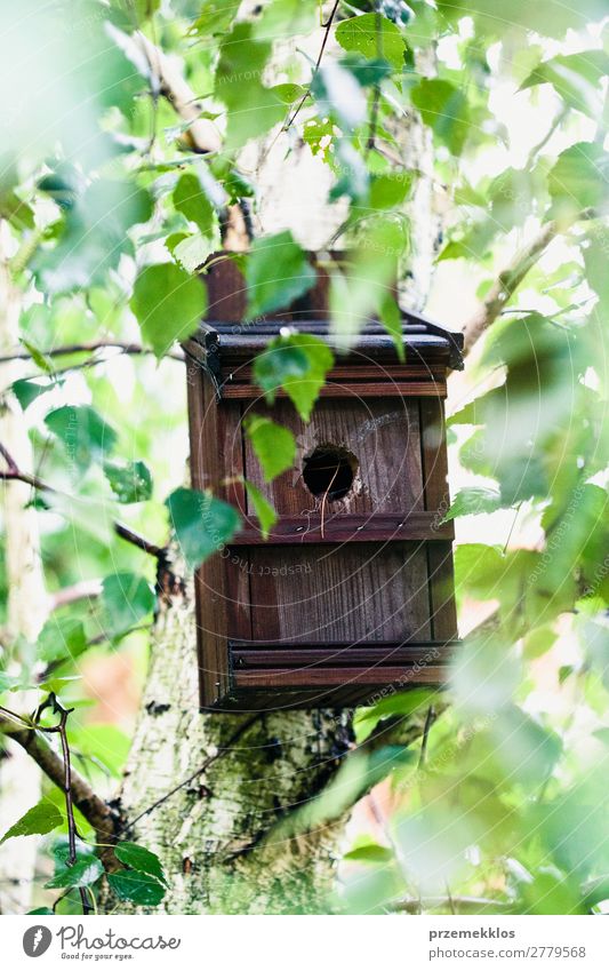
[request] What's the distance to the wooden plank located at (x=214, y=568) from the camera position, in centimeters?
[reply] approximately 111.0 cm
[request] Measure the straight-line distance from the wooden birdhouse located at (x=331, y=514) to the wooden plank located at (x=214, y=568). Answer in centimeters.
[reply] approximately 8.0 cm
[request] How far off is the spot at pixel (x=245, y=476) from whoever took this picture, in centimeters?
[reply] approximately 112.0 cm
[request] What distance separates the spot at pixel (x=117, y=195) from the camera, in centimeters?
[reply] approximately 112.3 cm
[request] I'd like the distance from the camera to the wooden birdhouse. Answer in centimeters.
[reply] approximately 112.0 cm
